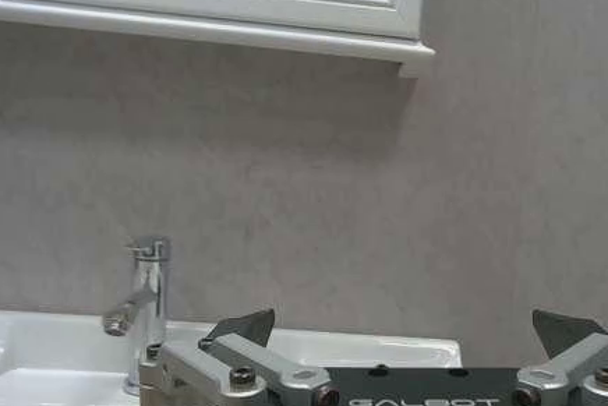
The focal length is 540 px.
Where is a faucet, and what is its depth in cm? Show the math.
Position in the image: (151, 310)
Edges: (129, 394), (139, 239)
Apparent span = √((139 - 129)² + (394 - 239)²) = 155 px
Actual span ≈ 19.3 cm
Depth = focal length · actual span / apparent span = 540 · 19.3 / 155 = 67.2 cm
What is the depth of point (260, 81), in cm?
73.4
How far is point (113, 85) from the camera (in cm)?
71.8
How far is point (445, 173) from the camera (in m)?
0.760
